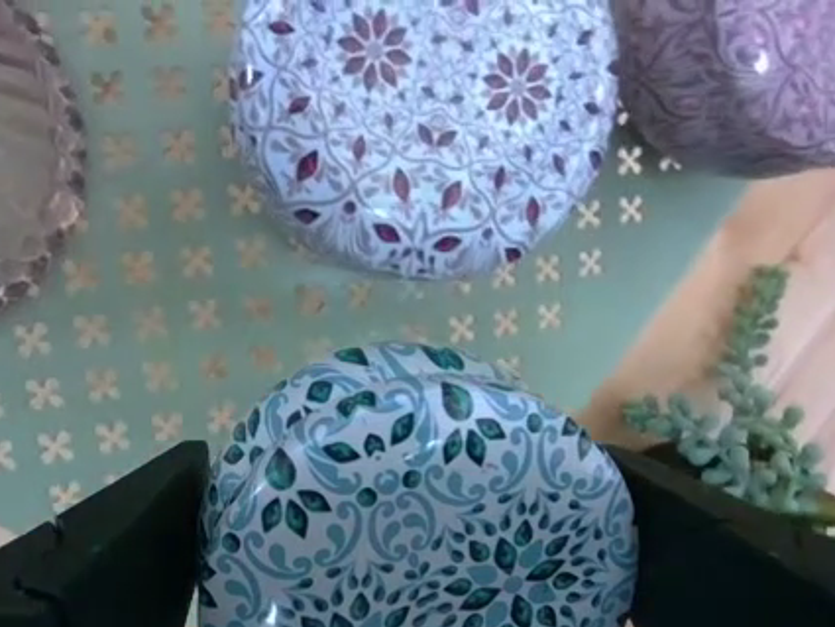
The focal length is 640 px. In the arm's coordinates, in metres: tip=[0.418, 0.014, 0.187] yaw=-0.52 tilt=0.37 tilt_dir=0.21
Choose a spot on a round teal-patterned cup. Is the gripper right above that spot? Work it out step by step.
Round teal-patterned cup: at (421, 531)
Going straight down, the gripper lands at: (404, 471)
Offset right in the image ≈ -0.009 m (measured in the arm's xy plane; from this camera angle, the point appears right of the landing spot)
Offset up in the image ≈ 0.001 m
Image right, in the arm's axes = (cos(yaw), sin(yaw)) = (cos(-0.52), sin(-0.52)) = (0.868, -0.497)
Image up, in the arm's axes = (-sin(yaw), cos(yaw)) = (0.497, 0.868)
Move = offset right · image right + offset up · image up = -0.009 · (0.868, -0.497) + 0.001 · (0.497, 0.868) = (-0.007, 0.005) m
Goal = tip + move = (0.418, 0.014) + (-0.007, 0.005) = (0.411, 0.019) m
Distance to move = √((-0.007)² + 0.005²) = 0.009 m
Lined up (within 0.02 m)? 0.009 < 0.02, so yes
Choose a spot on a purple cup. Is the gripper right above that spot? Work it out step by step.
Purple cup: at (784, 79)
Going straight down, the gripper lands at: (404, 471)
Offset right in the image ≈ 0.060 m
Offset up in the image ≈ 0.064 m
Image right, in the arm's axes = (cos(yaw), sin(yaw)) = (cos(-0.52), sin(-0.52)) = (0.868, -0.497)
Image up, in the arm's axes = (-sin(yaw), cos(yaw)) = (0.497, 0.868)
Move = offset right · image right + offset up · image up = 0.060 · (0.868, -0.497) + 0.064 · (0.497, 0.868) = (0.084, 0.026) m
Goal = tip + move = (0.418, 0.014) + (0.084, 0.026) = (0.502, 0.040) m
Distance to move = √(0.084² + 0.026²) = 0.088 m
Lined up (within 0.02 m)? 0.088 ≥ 0.02, so no
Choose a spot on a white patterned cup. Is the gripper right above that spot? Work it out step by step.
White patterned cup: at (423, 118)
Going straight down, the gripper lands at: (404, 471)
Offset right in the image ≈ 0.000 m
Offset up in the image ≈ 0.056 m
Image right, in the arm's axes = (cos(yaw), sin(yaw)) = (cos(-0.52), sin(-0.52)) = (0.868, -0.497)
Image up, in the arm's axes = (-sin(yaw), cos(yaw)) = (0.497, 0.868)
Move = offset right · image right + offset up · image up = 0.000 · (0.868, -0.497) + 0.056 · (0.497, 0.868) = (0.028, 0.049) m
Goal = tip + move = (0.418, 0.014) + (0.028, 0.049) = (0.446, 0.063) m
Distance to move = √(0.028² + 0.049²) = 0.056 m
Lined up (within 0.02 m)? 0.056 ≥ 0.02, so no
